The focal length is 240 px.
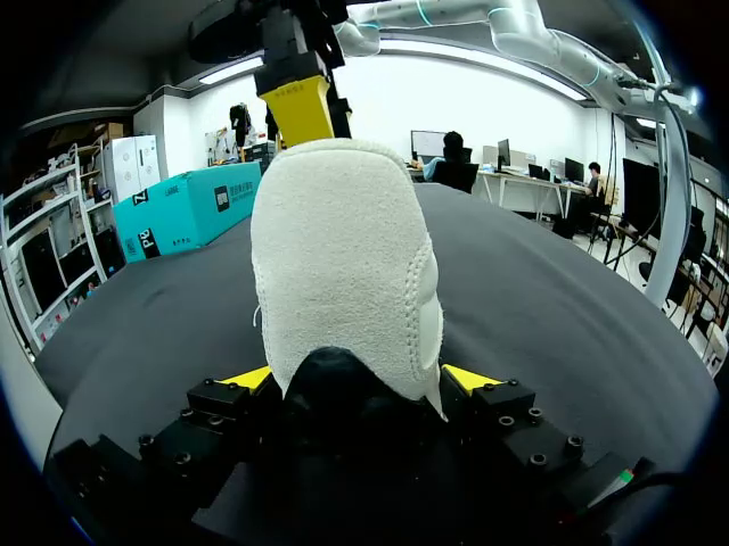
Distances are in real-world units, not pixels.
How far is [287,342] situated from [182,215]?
45.4 cm

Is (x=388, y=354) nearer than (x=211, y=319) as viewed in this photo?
Yes

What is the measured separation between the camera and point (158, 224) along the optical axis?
0.359 meters

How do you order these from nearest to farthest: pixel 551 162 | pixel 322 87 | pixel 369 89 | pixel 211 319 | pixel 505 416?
1. pixel 505 416
2. pixel 322 87
3. pixel 211 319
4. pixel 369 89
5. pixel 551 162

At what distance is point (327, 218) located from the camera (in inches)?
2.68

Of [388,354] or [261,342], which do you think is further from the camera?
[261,342]

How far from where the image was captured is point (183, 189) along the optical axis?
334mm

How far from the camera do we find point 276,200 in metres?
0.069

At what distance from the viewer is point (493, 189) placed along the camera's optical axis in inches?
113.40

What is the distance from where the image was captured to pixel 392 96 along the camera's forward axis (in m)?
2.513

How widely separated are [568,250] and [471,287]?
23.9 cm

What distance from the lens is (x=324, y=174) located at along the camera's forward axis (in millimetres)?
67

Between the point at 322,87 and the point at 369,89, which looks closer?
the point at 322,87

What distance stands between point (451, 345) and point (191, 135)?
4269mm

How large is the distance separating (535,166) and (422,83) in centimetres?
198.7

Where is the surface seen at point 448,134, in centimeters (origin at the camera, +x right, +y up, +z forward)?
(79.5, 134.0, 184.7)

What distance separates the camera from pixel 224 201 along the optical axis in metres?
0.480

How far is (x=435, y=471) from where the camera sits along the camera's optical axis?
0.077 m

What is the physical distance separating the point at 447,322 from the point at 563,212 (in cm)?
434.5

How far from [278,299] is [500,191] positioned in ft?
11.376

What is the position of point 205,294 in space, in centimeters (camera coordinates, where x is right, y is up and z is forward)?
(-18.1, -1.8, 23.5)

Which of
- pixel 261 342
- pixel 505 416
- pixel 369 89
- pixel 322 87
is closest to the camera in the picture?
pixel 505 416

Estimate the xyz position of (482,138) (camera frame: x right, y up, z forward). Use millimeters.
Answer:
(1759, 2069, 2778)
